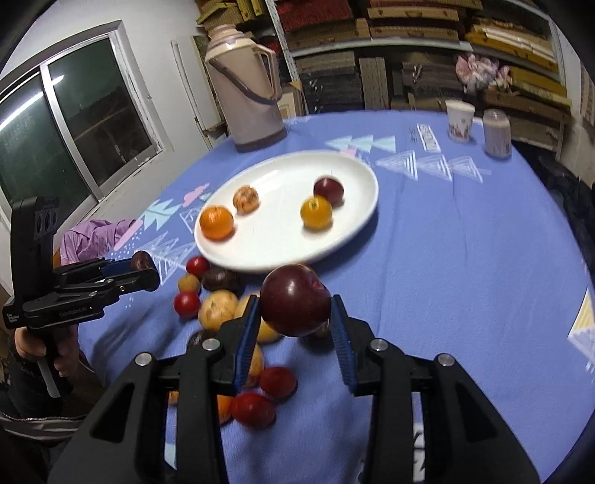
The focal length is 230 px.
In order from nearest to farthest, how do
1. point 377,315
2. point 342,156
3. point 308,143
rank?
1. point 377,315
2. point 342,156
3. point 308,143

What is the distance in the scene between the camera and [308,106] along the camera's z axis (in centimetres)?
136.2

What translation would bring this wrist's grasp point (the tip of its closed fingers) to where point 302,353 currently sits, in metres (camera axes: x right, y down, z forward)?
(0.006, 0.055, 0.050)

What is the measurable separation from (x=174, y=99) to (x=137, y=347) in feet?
5.34

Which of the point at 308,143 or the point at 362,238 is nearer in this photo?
the point at 362,238

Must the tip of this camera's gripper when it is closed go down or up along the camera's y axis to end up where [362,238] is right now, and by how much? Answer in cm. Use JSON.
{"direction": "up", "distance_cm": 4.5}

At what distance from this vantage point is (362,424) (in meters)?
0.12

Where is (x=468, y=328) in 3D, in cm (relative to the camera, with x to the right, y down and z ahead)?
(15.1, 7.2, 14.5)

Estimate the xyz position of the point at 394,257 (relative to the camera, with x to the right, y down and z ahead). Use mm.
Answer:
(106, 13, 225)

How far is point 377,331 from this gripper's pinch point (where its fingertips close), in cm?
9.1

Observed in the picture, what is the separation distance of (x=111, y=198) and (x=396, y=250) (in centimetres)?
144.4

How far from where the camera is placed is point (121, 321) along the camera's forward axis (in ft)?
0.83

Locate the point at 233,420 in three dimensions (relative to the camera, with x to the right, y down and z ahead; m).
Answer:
(-0.050, 0.145, 0.144)

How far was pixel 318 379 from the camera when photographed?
0.522 ft

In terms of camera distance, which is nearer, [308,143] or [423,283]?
[423,283]

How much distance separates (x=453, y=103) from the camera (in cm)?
34.7

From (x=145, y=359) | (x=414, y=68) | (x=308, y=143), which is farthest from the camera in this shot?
(x=414, y=68)

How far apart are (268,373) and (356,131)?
0.55 meters

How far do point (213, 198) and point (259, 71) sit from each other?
1.278ft

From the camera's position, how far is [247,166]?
1.644 ft

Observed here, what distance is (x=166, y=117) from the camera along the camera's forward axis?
1194 mm

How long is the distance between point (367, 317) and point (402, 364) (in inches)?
5.06

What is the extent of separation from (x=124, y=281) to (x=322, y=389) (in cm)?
18.8

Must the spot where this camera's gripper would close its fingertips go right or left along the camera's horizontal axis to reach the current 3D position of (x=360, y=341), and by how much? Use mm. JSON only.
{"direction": "right", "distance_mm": 25}

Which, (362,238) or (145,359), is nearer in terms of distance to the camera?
(145,359)

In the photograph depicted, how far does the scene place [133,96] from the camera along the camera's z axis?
3.218 ft

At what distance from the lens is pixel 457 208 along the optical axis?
0.25m
